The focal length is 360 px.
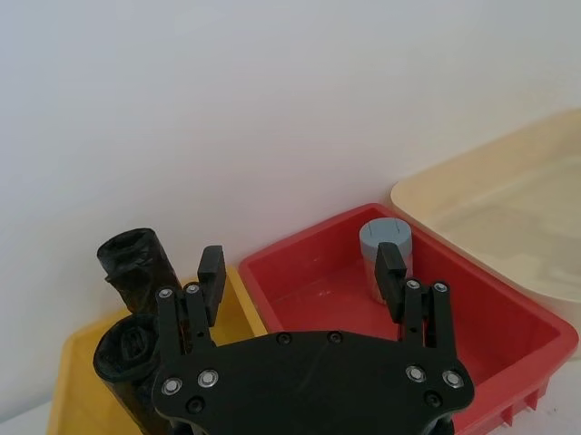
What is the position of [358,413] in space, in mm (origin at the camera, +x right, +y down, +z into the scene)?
(18, 51, 93)

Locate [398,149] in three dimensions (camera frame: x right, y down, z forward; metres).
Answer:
(0.133, -0.085, 0.433)

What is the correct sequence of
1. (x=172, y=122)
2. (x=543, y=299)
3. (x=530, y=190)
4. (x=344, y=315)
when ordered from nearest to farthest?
(x=543, y=299), (x=172, y=122), (x=344, y=315), (x=530, y=190)

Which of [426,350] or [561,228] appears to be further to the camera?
[561,228]

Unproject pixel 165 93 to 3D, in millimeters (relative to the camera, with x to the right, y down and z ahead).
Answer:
(-108, -109, 311)

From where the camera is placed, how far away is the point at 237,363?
0.354 ft

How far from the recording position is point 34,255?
1.015ft

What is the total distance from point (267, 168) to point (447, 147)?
24.9cm

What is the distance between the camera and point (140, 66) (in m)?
0.296

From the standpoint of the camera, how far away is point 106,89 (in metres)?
0.292

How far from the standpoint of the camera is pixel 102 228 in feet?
1.067

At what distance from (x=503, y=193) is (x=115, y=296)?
1.630 ft

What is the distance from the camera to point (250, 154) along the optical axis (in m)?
0.359

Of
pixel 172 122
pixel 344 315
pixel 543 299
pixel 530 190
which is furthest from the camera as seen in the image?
pixel 530 190

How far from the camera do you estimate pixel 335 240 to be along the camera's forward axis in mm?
412

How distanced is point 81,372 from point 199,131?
255mm

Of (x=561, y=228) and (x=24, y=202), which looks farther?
(x=561, y=228)

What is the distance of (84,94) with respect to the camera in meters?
0.287

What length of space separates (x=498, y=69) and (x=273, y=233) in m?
0.354

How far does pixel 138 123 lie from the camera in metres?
0.309

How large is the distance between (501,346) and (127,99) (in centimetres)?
37.4

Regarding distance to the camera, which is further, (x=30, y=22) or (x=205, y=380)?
(x=30, y=22)

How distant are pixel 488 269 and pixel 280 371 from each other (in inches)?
9.81
